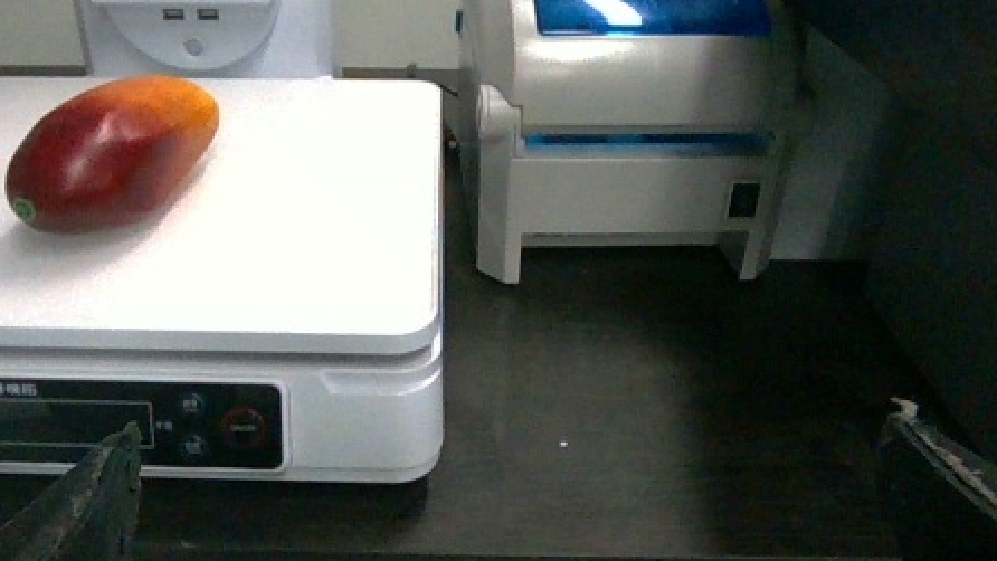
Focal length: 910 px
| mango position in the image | (112, 155) |
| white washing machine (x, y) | White washing machine not visible. |
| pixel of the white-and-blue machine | (631, 103) |
